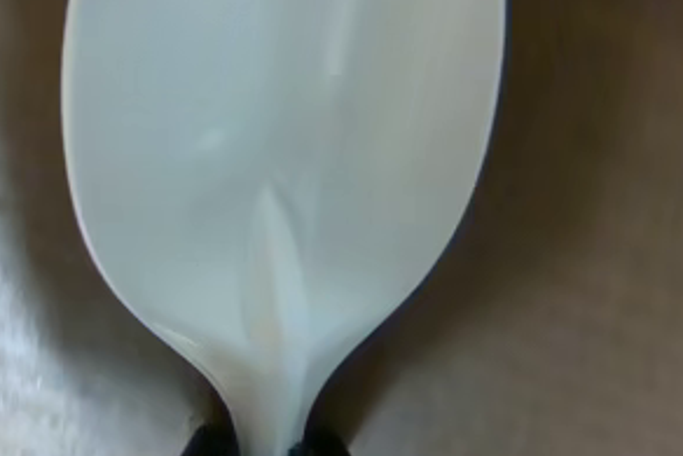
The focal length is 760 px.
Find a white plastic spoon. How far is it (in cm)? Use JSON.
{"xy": [284, 40], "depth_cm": 7.3}
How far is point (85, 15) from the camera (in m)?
0.072
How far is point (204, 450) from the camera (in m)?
0.083
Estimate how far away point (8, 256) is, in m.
0.086
